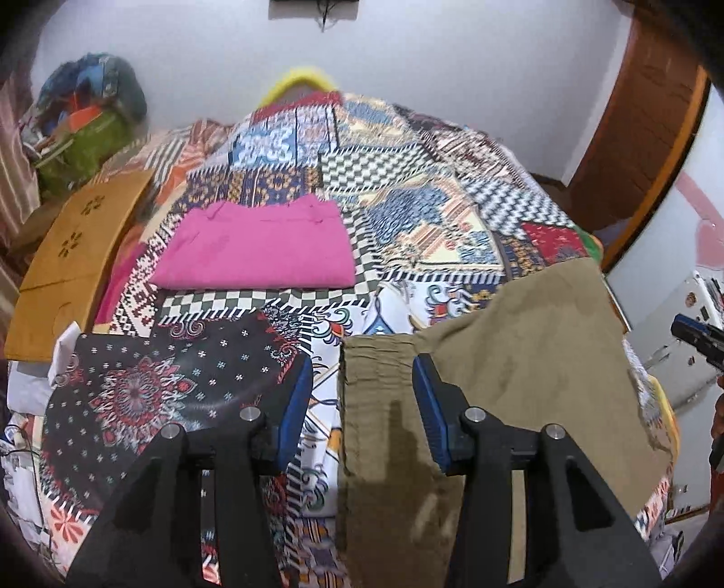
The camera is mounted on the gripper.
distance from camera to the spot at [428, 168]?
[1] 0.297 m [2] 0.428 m
Answer:
2
From the camera, how far is the spot at [269, 296]?
[1] 0.287 m [2] 0.082 m [3] 0.043 m [4] 0.153 m
Answer:
1
From where this photo was taken, how far away is the spot at [220, 207]?
[1] 0.665 m [2] 0.185 m [3] 1.262 m [4] 0.350 m
Answer:
4
Pick the farther one: the spot at [272, 479] or the spot at [168, 296].
[1] the spot at [168, 296] [2] the spot at [272, 479]
Answer:
1
